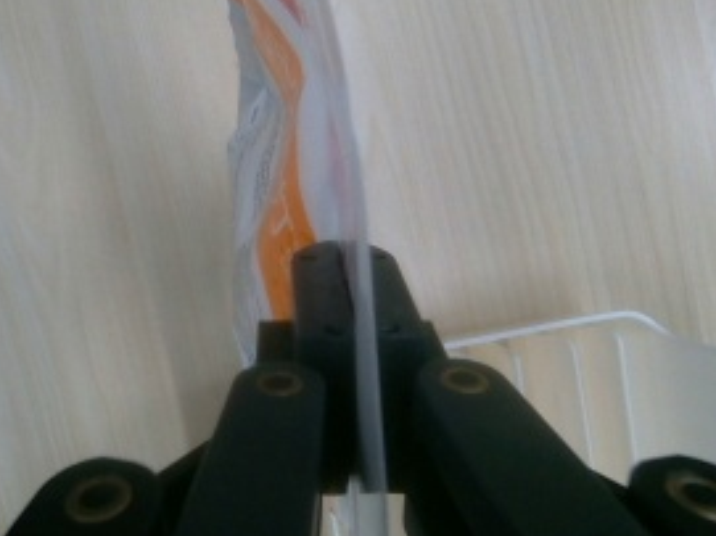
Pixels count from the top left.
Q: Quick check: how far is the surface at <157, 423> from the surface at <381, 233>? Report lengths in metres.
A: 0.17
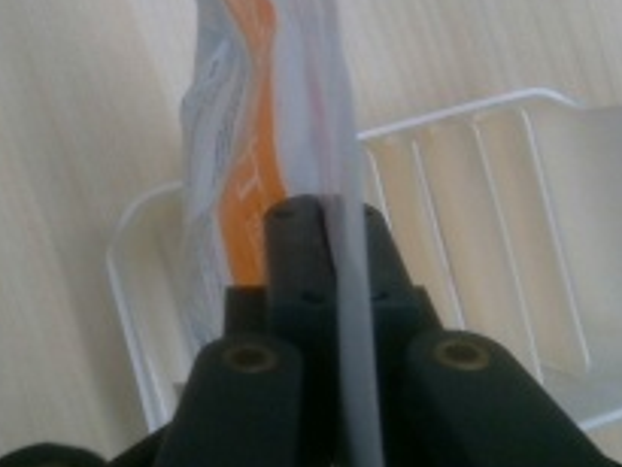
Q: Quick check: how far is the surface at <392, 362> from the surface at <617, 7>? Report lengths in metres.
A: 0.38
